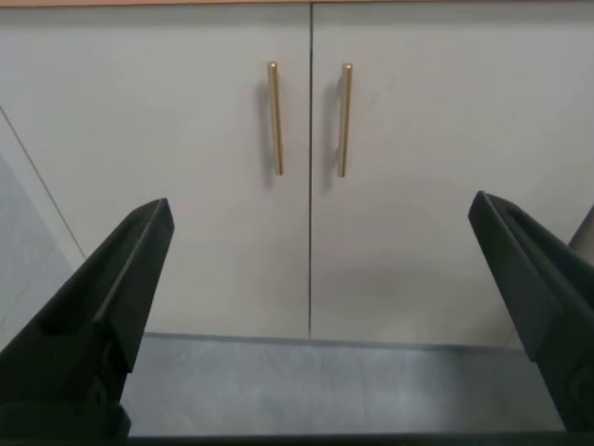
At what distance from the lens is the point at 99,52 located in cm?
44.0

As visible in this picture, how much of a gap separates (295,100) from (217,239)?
0.266m

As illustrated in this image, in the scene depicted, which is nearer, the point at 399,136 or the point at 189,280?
the point at 399,136

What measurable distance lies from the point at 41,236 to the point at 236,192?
327mm

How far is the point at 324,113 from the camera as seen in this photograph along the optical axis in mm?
474

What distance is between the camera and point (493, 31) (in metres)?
0.400

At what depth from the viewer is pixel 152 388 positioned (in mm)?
853

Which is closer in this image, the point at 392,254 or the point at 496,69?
the point at 496,69

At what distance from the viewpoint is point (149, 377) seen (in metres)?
0.870

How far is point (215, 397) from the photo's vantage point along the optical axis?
84.2 cm

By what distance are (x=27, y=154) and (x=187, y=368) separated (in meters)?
0.547

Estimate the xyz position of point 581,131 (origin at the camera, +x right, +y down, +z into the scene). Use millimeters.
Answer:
(330, -106, 474)

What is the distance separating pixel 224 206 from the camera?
23.03 inches

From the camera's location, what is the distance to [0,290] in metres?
0.554

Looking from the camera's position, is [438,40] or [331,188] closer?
[438,40]

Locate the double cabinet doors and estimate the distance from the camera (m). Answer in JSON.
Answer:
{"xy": [208, 186], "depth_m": 0.560}

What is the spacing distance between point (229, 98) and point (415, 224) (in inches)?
12.31

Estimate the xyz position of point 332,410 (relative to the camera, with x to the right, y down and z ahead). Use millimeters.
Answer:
(71, 383, 823)
